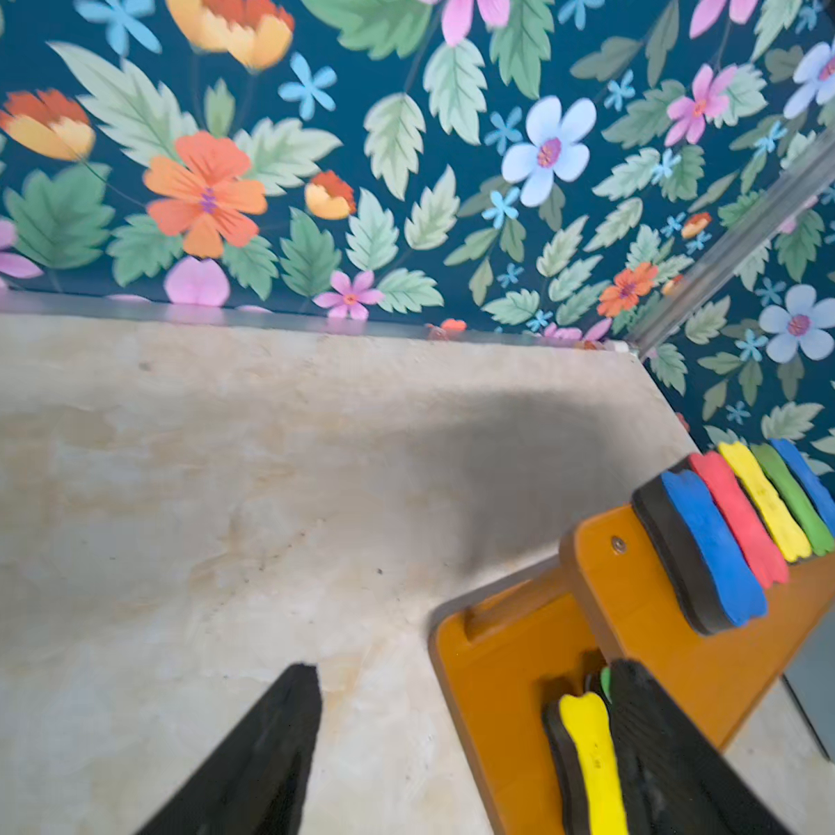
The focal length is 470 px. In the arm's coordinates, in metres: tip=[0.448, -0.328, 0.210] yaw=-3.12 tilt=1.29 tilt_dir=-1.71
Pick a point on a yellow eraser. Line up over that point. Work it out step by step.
Yellow eraser: pixel (789, 537)
Going straight down, the gripper lands at: (265, 810)
Gap right in the picture ≈ 0.199 m
Gap up in the picture ≈ 0.100 m
Picture right, in the arm's axes = (cos(yaw), sin(yaw)) = (cos(-3.12), sin(-3.12)) = (-1.000, -0.022)
Picture up, in the arm's axes = (-sin(yaw), cos(yaw)) = (0.022, -1.000)
Move = gap right × picture right + gap up × picture up = 0.199 × (-1.000, -0.022) + 0.100 × (0.022, -1.000) = (-0.197, -0.104) m
New position = tip + move = (0.448, -0.328) + (-0.197, -0.104) = (0.251, -0.432) m
Length of the move = √((-0.197)² + (-0.104)²) = 0.223 m
Lined up before moving (within 0.02 m)? 0.223 ≥ 0.02, so no
